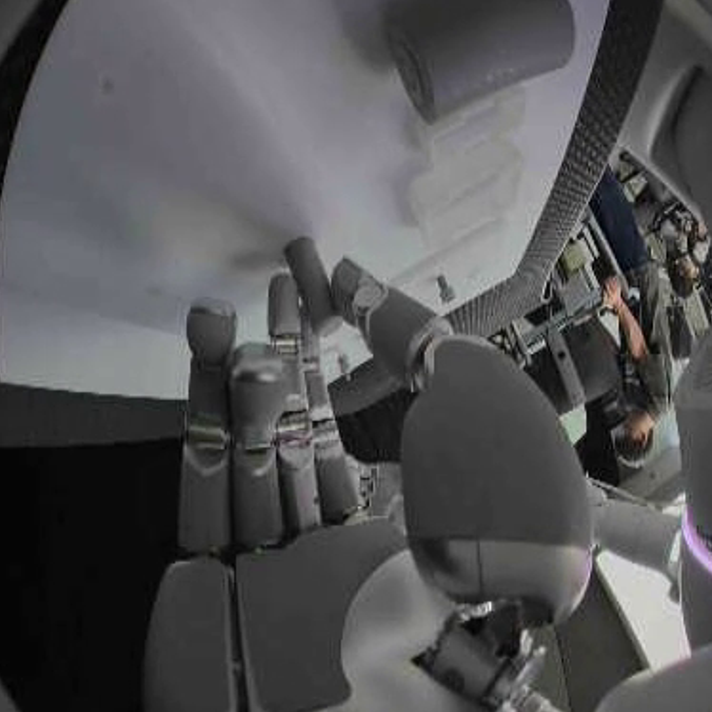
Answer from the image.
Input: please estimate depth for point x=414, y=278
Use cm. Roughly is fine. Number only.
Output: 21
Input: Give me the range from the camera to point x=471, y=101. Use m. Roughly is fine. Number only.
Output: 0.06
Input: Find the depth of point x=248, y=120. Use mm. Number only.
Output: 69
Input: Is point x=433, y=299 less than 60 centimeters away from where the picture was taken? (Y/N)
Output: Y
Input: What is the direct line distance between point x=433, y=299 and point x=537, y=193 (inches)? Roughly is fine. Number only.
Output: 5
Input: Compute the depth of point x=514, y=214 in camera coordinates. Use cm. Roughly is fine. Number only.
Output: 18
